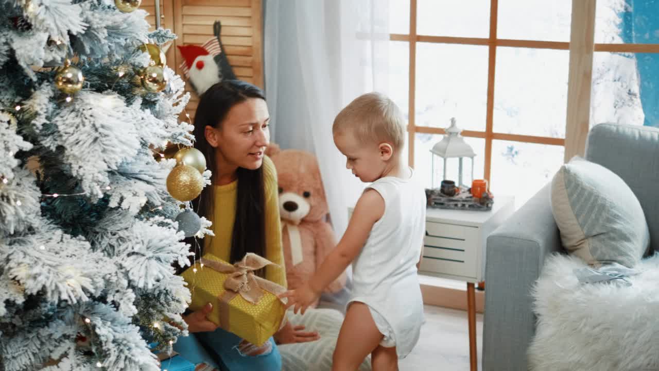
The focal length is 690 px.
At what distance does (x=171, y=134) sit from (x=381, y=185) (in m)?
0.66

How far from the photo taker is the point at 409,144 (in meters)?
3.10

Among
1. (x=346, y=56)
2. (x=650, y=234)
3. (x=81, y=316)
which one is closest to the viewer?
(x=81, y=316)

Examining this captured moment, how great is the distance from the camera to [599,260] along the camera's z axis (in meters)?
2.03

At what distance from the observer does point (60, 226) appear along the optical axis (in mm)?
1163

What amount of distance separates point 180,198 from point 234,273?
614 mm

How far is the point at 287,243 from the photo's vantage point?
116 inches

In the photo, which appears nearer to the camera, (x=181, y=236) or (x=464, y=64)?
(x=181, y=236)

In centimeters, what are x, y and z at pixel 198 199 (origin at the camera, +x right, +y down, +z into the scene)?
(-39, 4, 204)

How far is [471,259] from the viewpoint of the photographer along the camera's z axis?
238 centimetres

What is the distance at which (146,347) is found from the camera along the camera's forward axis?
3.92 ft

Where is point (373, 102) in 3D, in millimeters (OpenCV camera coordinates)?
(111, -213, 1757)

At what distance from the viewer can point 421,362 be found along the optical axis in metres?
2.55

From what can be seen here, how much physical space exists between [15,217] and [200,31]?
2212 mm

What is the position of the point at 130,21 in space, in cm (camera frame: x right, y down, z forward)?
(-33, -27, 115)

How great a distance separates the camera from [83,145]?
1.06 metres

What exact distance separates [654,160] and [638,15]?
0.66 metres

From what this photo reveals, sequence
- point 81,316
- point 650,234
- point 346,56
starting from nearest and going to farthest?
point 81,316
point 650,234
point 346,56

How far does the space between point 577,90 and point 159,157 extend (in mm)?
1878

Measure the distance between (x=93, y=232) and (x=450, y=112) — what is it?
210 centimetres

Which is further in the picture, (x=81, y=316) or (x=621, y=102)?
(x=621, y=102)

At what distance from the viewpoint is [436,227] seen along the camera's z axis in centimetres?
243

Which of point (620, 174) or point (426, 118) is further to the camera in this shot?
point (426, 118)
